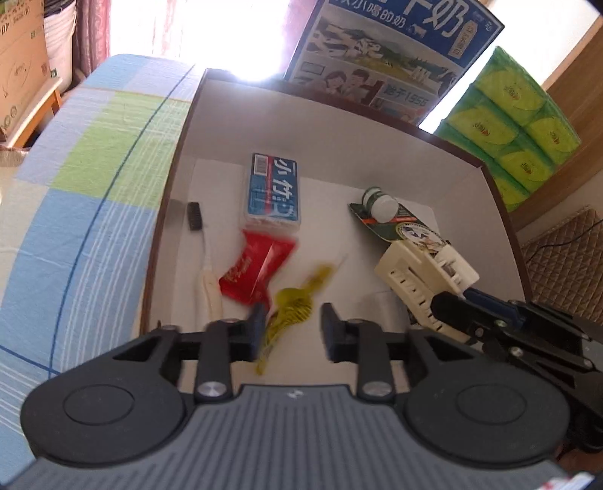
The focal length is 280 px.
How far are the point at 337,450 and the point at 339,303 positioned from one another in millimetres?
231

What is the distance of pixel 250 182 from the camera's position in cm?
26.0

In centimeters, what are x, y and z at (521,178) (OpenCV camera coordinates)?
(43.3, -11.8, 39.8)

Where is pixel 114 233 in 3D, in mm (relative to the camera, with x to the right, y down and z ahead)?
(-169, -7, 223)

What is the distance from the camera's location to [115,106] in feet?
0.921

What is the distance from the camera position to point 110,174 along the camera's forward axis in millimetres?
244

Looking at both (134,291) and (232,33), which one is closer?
(134,291)

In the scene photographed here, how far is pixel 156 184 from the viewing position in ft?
0.850

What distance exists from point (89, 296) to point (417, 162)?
370mm

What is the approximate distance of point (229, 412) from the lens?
0.051m

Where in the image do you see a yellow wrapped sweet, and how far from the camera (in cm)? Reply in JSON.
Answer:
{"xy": [294, 305], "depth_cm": 22.3}

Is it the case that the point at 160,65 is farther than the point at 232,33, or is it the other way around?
the point at 232,33

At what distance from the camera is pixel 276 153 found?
0.948ft

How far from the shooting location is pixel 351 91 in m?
0.295

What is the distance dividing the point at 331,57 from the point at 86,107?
31.5cm

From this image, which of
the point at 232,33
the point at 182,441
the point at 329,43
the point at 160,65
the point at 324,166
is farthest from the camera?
the point at 232,33

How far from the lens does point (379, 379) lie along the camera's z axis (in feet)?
0.208

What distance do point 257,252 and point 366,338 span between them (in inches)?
6.18
